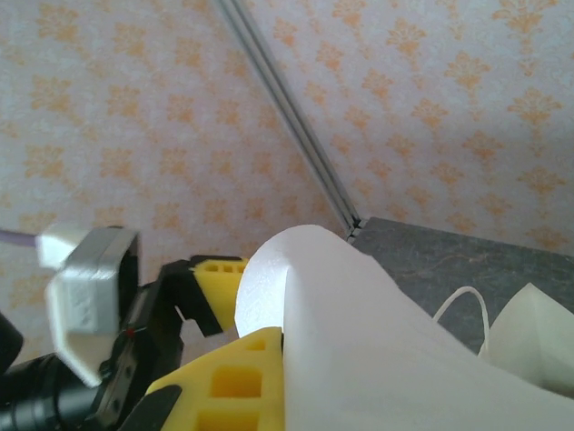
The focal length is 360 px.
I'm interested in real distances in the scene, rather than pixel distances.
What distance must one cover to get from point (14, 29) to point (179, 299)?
448 mm

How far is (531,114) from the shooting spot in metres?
0.450

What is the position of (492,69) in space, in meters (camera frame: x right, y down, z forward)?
(0.259, -0.184, 0.440)

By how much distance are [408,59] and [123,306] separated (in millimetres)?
495

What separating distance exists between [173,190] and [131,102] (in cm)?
15.7

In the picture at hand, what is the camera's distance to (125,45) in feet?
1.759

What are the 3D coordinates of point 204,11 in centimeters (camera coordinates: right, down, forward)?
(-14.2, -35.2, 60.6)

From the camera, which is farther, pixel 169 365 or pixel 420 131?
pixel 420 131

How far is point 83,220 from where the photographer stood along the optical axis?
1.761 feet

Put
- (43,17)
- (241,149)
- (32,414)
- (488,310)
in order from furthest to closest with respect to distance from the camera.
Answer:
1. (241,149)
2. (488,310)
3. (43,17)
4. (32,414)

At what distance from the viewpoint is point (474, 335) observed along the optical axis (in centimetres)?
56.1

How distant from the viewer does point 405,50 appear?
498 millimetres

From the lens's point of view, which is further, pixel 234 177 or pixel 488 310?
pixel 234 177

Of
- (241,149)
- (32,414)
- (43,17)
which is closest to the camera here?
(32,414)

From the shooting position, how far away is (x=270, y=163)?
74.8cm

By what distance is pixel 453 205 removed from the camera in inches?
26.05

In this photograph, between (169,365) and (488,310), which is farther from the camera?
(488,310)

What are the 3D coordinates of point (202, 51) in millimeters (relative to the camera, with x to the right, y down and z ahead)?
(-147, -287, 615)

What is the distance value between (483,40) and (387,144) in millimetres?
254

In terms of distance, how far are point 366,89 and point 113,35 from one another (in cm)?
40.4

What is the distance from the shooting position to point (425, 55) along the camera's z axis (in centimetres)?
48.4

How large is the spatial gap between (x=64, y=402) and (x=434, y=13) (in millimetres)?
526

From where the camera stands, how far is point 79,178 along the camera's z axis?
526 mm
